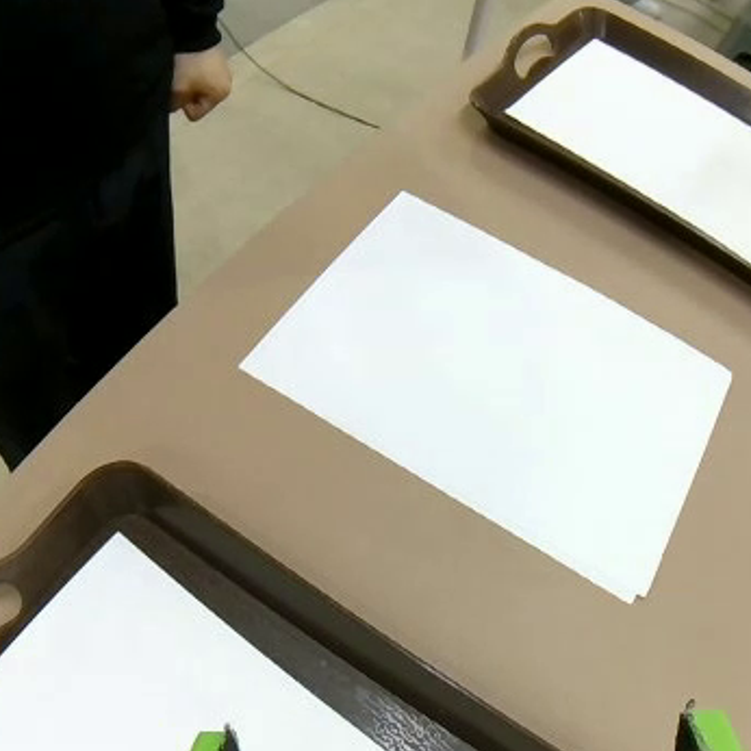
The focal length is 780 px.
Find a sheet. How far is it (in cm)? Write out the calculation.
Position in the image: (465, 359)
Opposite edges: (325, 273), (687, 492)
Size in the image = √((687 - 325)² + (492 - 273)²) = 423 px
Actual size ≈ 29.8 cm
Depth = focal length × actual size / size in the image = 780 × 29.8 / 423 = 55.0 cm
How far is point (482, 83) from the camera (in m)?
0.630
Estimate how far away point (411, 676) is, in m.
0.419
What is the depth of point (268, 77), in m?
1.971
